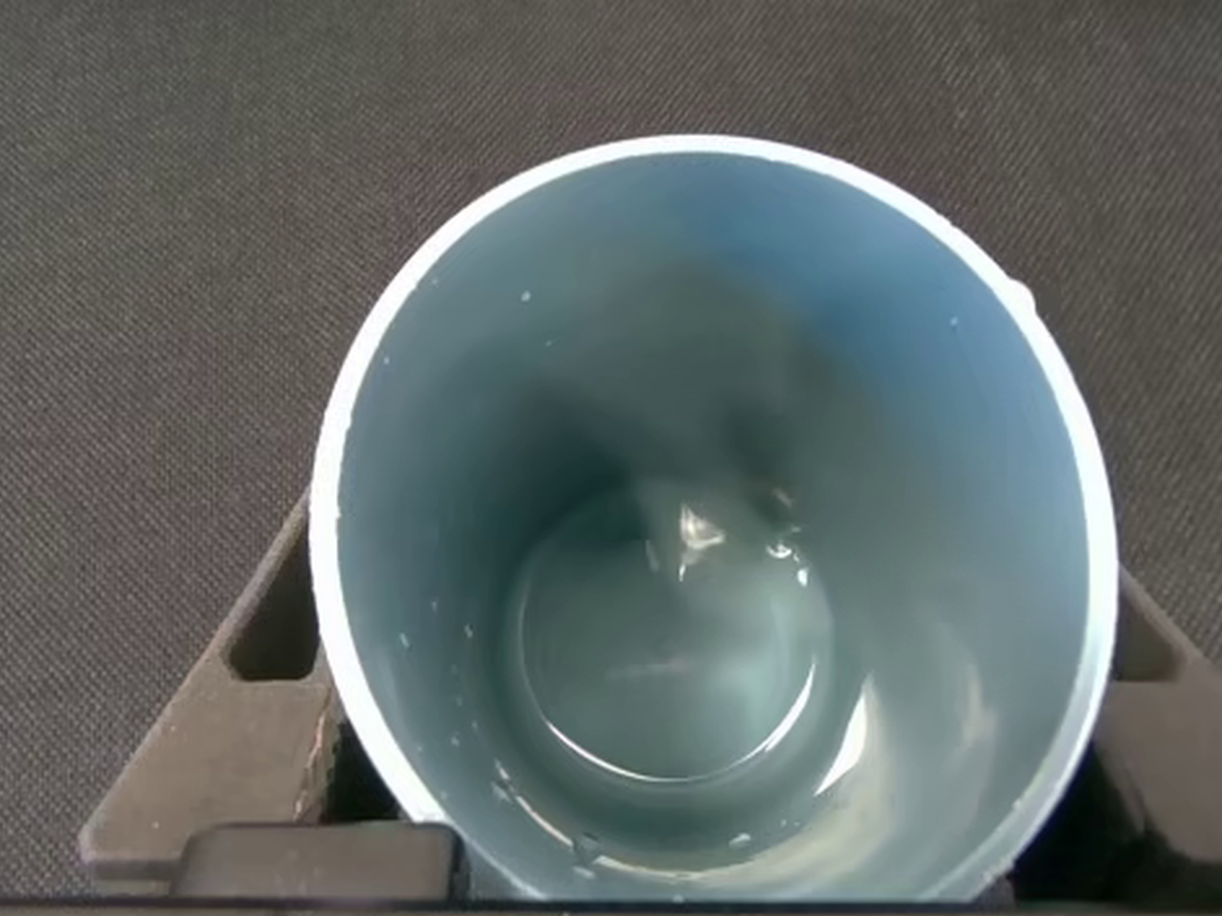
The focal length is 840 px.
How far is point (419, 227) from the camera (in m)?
0.196
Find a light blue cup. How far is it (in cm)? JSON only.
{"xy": [717, 554], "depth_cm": 14.2}
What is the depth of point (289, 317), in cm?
19.5
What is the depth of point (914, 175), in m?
0.188
